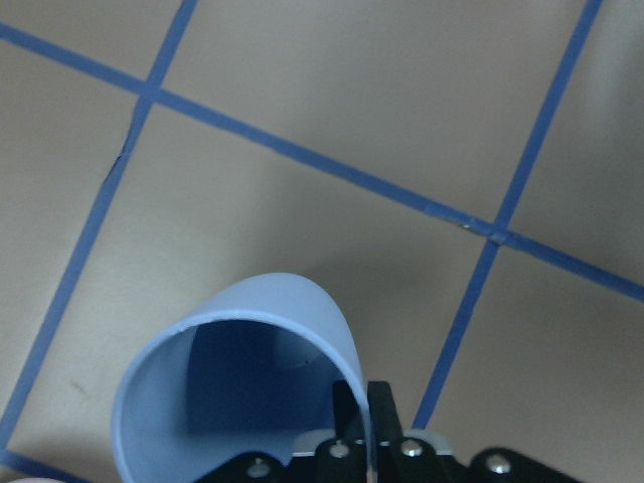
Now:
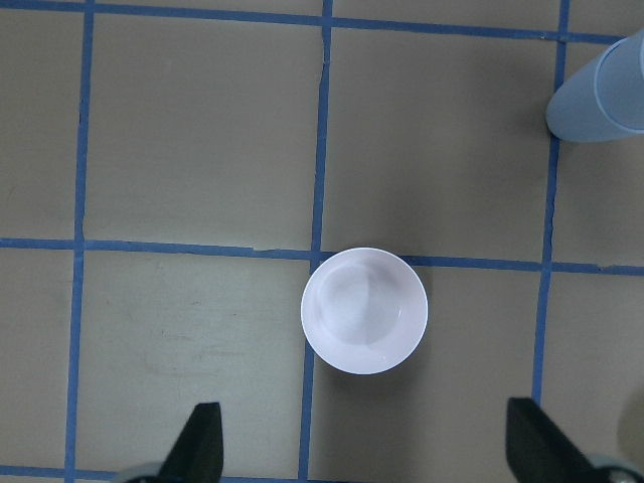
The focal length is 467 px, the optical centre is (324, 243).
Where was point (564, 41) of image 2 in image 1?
[497, 243]
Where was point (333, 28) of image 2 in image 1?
[155, 104]
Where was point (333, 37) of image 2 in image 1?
[150, 117]
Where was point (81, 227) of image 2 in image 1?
out of view
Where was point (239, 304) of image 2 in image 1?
out of view
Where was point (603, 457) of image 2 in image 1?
out of view
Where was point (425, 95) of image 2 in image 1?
[260, 251]
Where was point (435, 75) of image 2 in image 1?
[285, 228]
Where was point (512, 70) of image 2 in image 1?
[405, 260]
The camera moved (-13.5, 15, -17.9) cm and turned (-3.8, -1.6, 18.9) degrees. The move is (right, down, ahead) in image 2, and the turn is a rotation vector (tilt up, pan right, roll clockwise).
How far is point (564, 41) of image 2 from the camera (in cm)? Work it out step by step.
In image 1: (497, 243)
Lens distortion: small
Corrected for the turn = (497, 243) rotated by (3.8, 1.6, -18.9) degrees = (498, 153)
Disparity in y = 153 - 41 = 112 px
Pixels from centre = 153 - 243 = -90 px
Depth = (focal length * move down - pixels from centre * move ahead) / disparity = (467 * 15 - (-90) * (-17.9)) / 112 = (7005 - 1611) / 112 = 5394 / 112 = 48.2 cm
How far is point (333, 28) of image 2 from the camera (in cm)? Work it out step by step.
In image 1: (155, 104)
Lens distortion: small
Corrected for the turn = (155, 104) rotated by (3.8, 1.6, -18.9) degrees = (125, 133)
Disparity in x = 125 - 333 = -208 px
Pixels from centre = 125 - 324 = -199 px
Depth = (focal length * move right - pixels from centre * move ahead) / disparity = (467 * (-13.5) - (-199) * (-17.9)) / (-208) = (-6304.5 - 3562.1) / (-208) = -9866.6 / (-208) = 47.4 cm
